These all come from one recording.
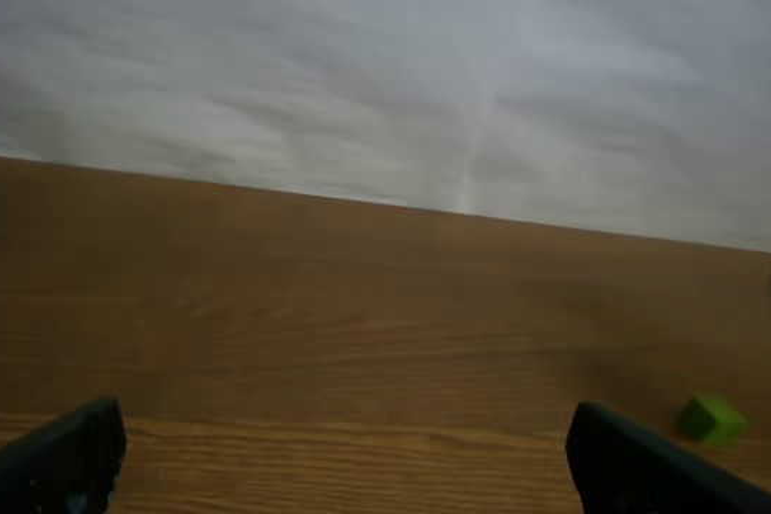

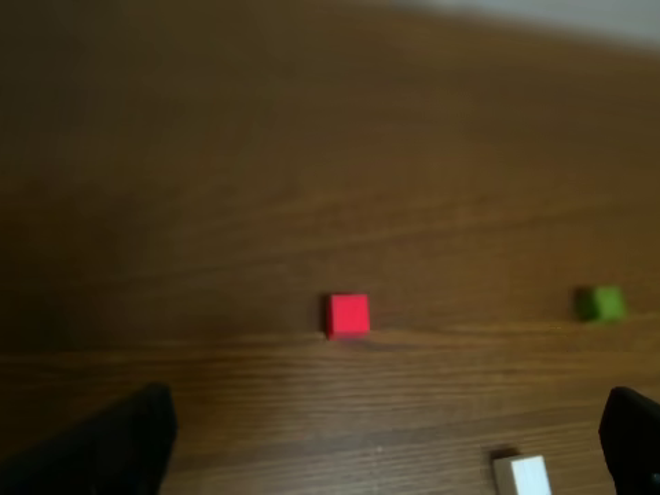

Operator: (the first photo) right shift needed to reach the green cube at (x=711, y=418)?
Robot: Yes.
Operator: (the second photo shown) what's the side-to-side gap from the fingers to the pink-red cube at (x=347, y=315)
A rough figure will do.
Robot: Left 0.04 meters.
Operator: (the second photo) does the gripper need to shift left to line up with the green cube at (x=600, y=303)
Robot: No.
